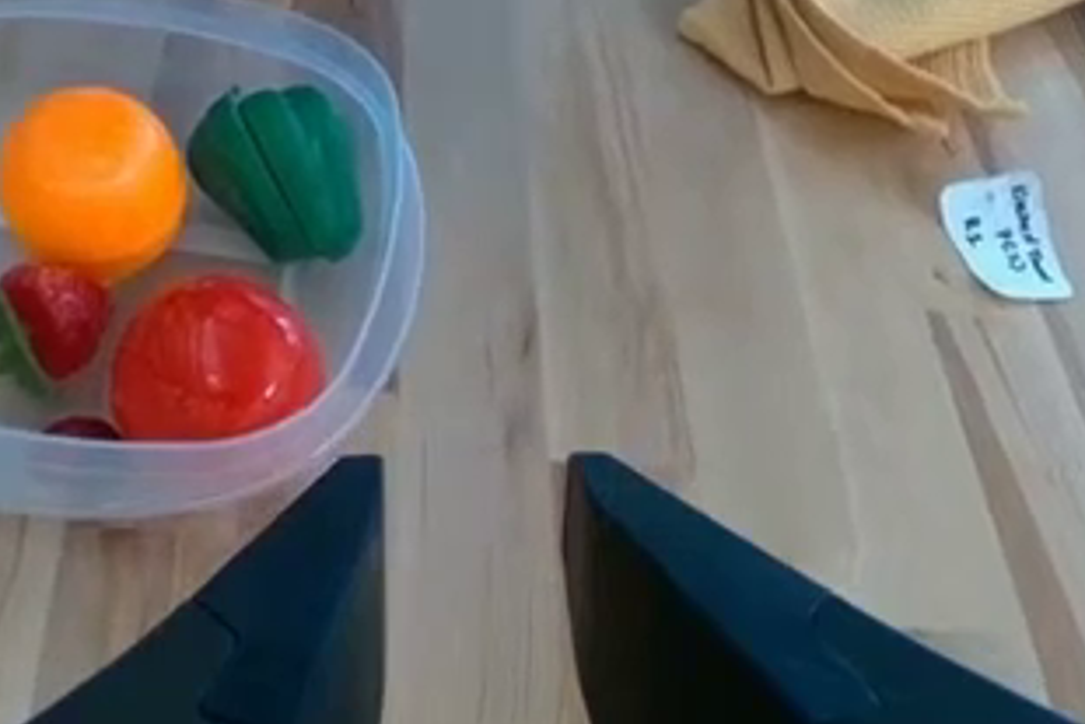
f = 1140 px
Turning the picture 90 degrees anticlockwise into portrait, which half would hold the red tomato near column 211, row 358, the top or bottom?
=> bottom
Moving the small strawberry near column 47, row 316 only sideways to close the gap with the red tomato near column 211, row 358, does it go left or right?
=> right
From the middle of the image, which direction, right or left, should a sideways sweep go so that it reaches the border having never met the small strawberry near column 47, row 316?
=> right
